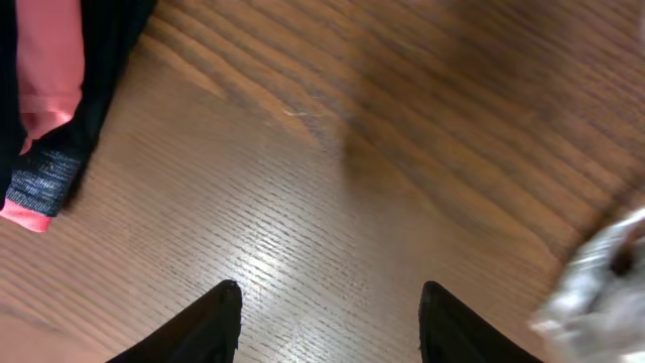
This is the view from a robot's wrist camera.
To land the fingertips on the fabric at [50, 25], translate the gripper 4.6in left, 2.8in up and 3.3in forward.
